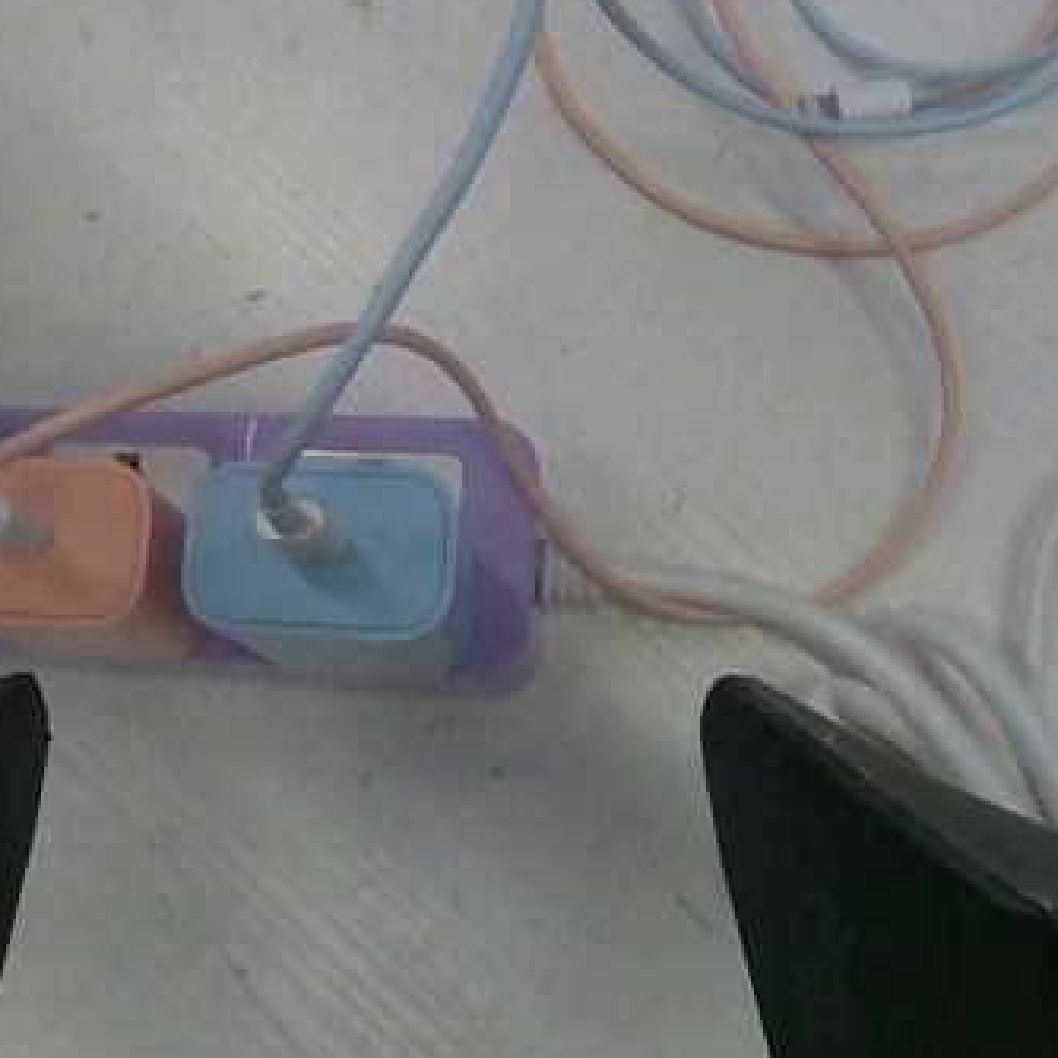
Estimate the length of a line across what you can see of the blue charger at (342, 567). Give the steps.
Real size ≈ 4.2 cm
Opposite edges: (185, 567), (470, 567)
Size in pixels = 470 − 185 = 285 px
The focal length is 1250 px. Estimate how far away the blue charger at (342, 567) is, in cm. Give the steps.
Depth = focal length × real size / size in pixels = 1250 × 4.2 / 285 = 18.4 cm
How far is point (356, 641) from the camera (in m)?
0.181
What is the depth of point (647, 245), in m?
0.261
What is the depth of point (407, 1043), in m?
0.253
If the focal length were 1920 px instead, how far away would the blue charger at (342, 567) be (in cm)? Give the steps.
Depth = focal length × real size / size in pixels = 1920 × 4.2 / 285 = 28.3 cm
